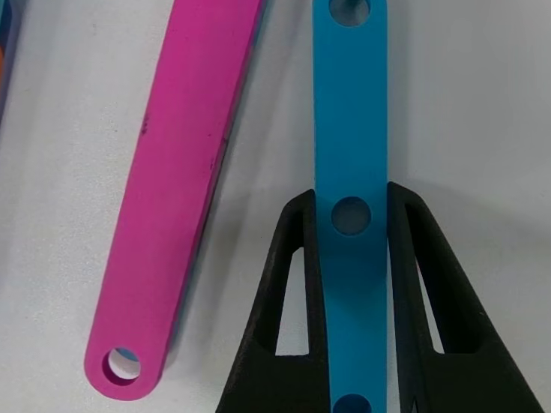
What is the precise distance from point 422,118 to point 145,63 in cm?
7.3

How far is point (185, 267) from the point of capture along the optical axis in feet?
0.393

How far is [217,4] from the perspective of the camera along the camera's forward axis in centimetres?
11.6

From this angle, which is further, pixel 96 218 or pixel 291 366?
pixel 96 218

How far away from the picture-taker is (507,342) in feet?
0.409

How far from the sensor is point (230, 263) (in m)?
0.131

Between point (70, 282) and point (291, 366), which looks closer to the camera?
point (291, 366)

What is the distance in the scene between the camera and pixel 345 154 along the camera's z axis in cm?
11.8

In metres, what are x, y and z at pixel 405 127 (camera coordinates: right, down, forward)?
(0.034, -0.020, 0.124)

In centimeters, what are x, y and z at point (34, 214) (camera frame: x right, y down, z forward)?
(-6.4, 0.2, 13.5)

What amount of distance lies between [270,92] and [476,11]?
56mm

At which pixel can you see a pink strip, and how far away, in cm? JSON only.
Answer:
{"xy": [182, 167], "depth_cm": 11.8}

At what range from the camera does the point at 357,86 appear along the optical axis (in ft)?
0.382

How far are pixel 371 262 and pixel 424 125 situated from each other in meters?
0.038

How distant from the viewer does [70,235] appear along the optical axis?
0.134 m

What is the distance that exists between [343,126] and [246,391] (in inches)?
2.60

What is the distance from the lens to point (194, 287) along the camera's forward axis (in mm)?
132
